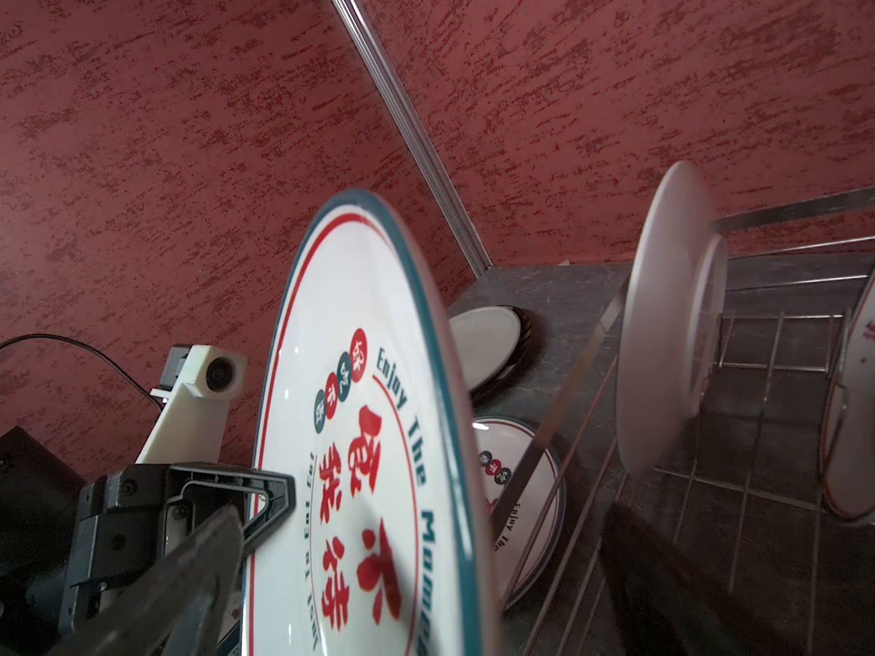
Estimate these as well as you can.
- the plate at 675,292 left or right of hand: right
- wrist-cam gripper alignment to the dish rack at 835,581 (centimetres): right by 23.2, then down by 12.4
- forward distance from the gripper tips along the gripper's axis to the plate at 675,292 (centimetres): 11.7
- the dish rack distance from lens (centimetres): 20.2
